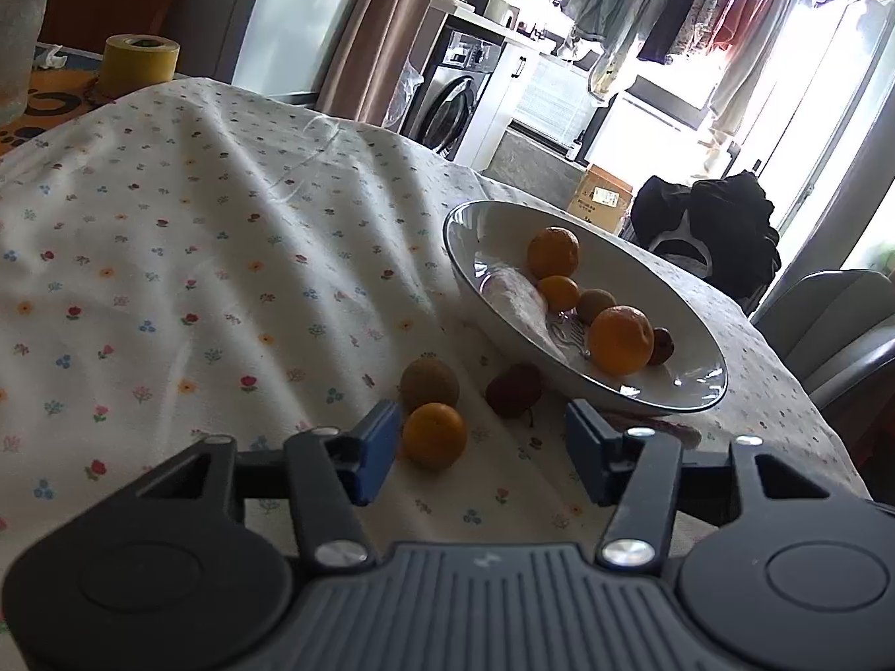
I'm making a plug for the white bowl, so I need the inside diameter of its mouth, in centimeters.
19.4 cm
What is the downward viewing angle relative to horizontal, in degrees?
35 deg
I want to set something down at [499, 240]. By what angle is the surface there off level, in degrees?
38 deg
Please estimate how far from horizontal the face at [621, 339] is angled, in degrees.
57 deg
